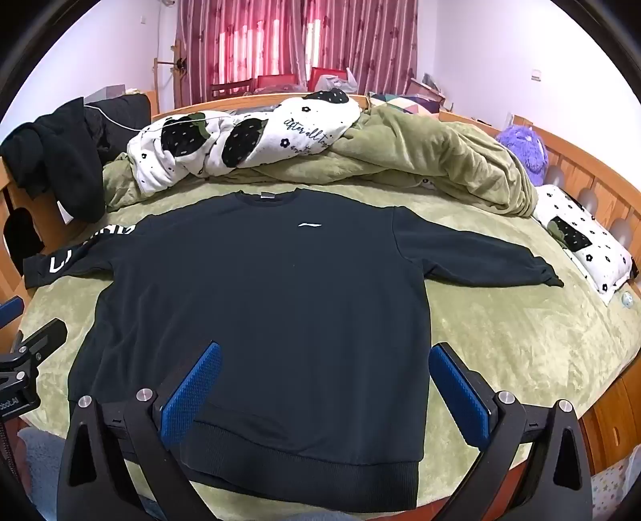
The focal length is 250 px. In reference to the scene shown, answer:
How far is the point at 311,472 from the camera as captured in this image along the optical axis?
17.9 cm

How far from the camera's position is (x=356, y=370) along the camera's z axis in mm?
272

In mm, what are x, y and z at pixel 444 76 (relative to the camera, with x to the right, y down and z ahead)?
(1110, -1842, 1551)

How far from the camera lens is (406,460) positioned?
180 mm

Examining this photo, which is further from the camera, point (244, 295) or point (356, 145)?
point (356, 145)

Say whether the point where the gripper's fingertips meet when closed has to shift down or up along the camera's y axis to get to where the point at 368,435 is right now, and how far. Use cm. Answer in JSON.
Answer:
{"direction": "down", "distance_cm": 12.8}

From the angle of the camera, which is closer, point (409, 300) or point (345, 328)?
point (345, 328)

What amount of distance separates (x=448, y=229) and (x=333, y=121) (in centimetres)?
43.8

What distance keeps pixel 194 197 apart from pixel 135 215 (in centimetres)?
20.3

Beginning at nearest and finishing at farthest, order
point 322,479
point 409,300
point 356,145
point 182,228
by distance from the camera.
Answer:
1. point 322,479
2. point 409,300
3. point 182,228
4. point 356,145

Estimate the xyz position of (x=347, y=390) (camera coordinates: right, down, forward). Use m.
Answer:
(0.024, 0.130, 0.252)

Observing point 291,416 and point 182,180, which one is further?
point 182,180

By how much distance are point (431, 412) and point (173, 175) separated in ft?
2.744

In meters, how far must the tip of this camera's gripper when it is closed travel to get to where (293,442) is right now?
0.156

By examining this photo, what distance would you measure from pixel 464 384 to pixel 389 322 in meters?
0.254

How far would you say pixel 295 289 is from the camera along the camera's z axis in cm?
37.3

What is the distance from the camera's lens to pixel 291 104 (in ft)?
1.971

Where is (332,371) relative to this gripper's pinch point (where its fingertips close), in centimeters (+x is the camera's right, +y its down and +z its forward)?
(0.7, 7.7, 14.3)

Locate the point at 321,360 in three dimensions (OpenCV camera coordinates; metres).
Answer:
(-0.005, 0.105, 0.284)

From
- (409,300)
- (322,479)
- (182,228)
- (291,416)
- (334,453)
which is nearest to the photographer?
(322,479)

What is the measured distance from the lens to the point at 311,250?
0.444 metres

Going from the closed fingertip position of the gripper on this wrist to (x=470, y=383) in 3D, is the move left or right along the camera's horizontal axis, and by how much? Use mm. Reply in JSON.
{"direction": "right", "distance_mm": 54}

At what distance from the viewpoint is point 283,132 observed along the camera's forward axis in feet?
1.912

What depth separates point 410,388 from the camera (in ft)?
0.818

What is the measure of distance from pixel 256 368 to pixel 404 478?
0.207 meters

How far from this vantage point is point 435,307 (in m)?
0.362

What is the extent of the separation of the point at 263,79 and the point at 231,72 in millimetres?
348
